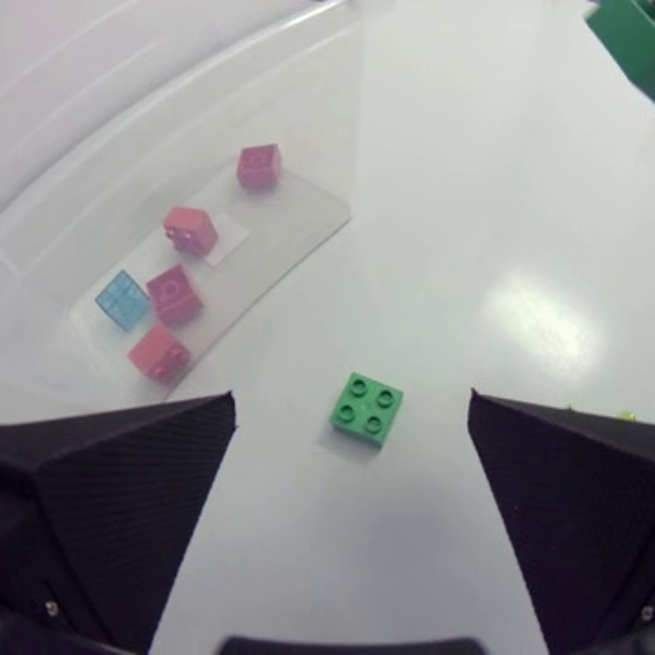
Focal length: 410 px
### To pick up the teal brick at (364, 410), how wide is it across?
3.2 cm.

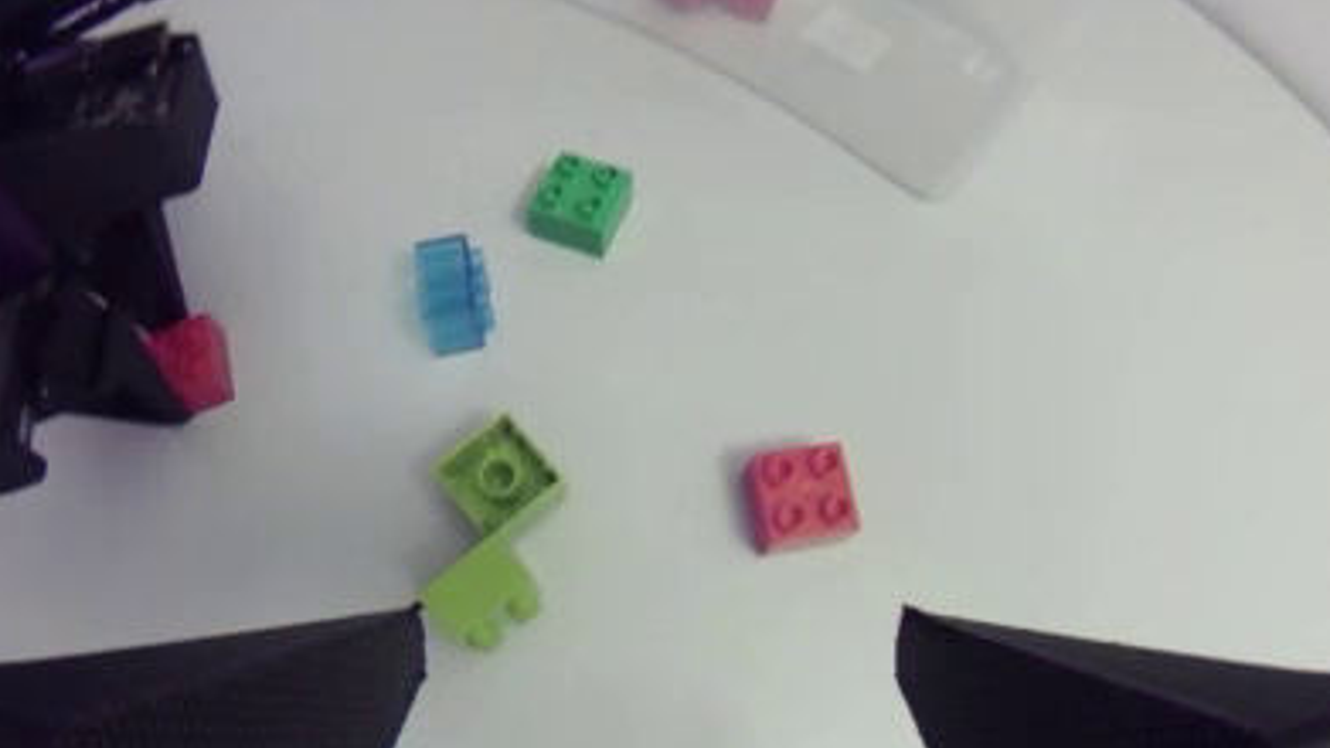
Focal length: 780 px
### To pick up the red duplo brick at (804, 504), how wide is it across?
3.5 cm.

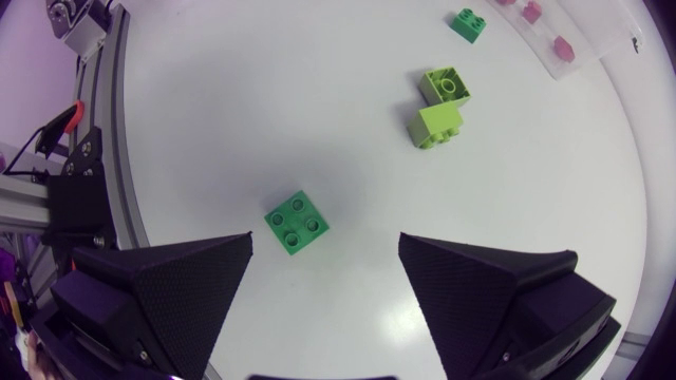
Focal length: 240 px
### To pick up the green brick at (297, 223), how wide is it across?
3.2 cm.

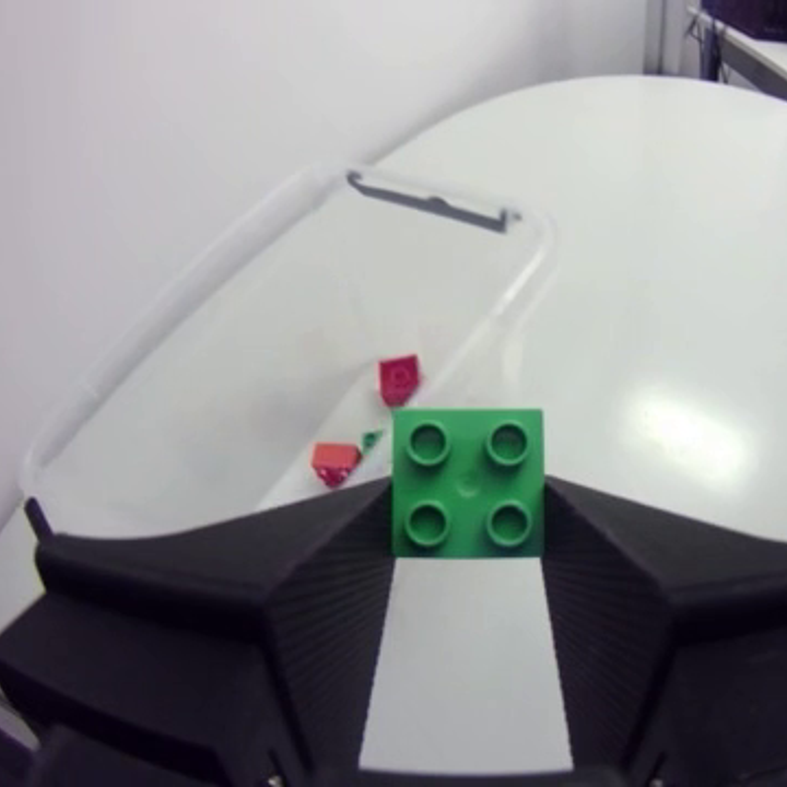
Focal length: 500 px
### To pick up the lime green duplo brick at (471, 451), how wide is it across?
3.1 cm.

